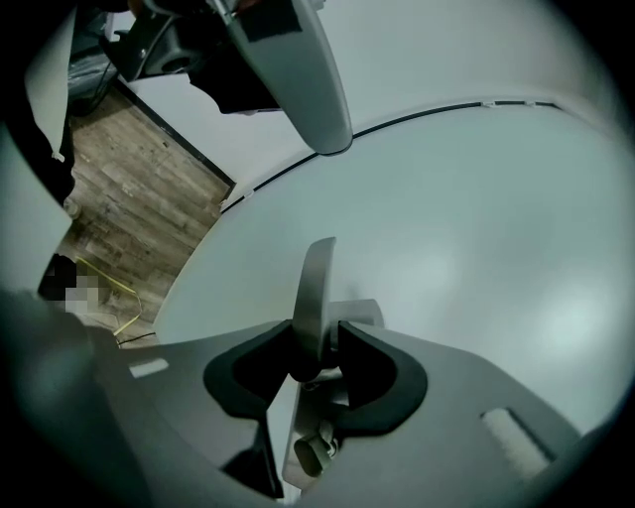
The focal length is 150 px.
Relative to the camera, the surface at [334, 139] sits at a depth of 7.1 cm.
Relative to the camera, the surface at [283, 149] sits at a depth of 69.3 cm.
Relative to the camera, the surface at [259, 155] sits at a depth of 76.1 cm.
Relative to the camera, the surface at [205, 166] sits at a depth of 86.6 cm.
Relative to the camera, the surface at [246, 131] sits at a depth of 63.5 cm.
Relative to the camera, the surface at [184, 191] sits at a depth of 73.5 cm.
